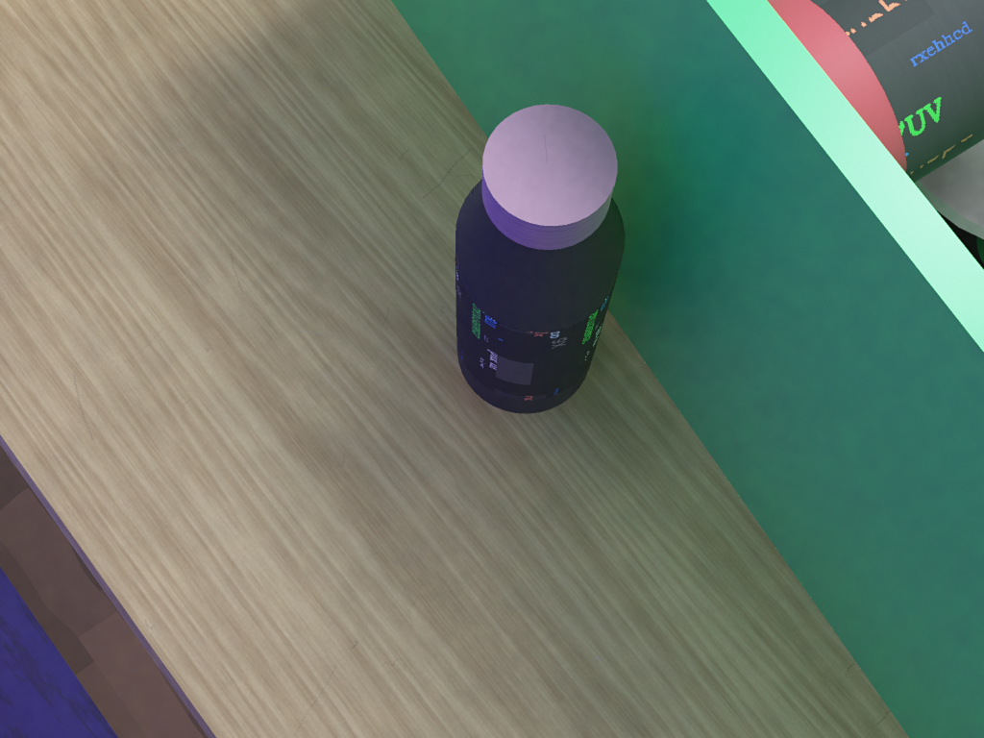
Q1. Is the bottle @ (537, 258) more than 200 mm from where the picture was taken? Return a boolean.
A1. true

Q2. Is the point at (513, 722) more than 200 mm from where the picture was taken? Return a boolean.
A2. true

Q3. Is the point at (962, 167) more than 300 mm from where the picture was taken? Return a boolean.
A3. true

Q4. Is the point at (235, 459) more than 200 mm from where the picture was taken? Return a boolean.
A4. true

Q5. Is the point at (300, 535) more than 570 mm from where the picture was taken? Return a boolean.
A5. false

